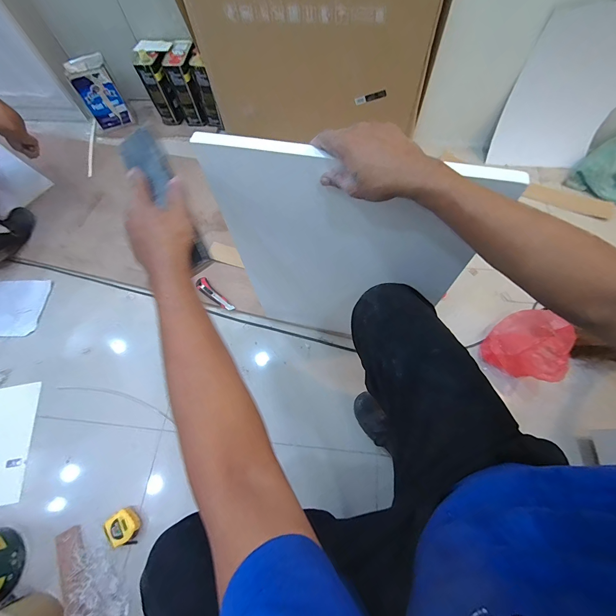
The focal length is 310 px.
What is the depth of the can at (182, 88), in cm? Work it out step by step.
Opposite edges: (175, 41), (192, 126)
Real size: about 37.0 cm
Apparent size = sqrt((192 - 175)^2 + (126 - 41)^2) = 87 px
Depth = focal length * real size / apparent size = 310 * 37.0 / 87 = 131.8 cm
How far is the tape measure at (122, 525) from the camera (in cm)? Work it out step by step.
Opposite edges: (104, 533), (142, 520)
Real size: about 9.9 cm
Apparent size = sqrt((142 - 104)^2 + (533 - 520)^2) = 40 px
Depth = focal length * real size / apparent size = 310 * 9.9 / 40 = 76.7 cm
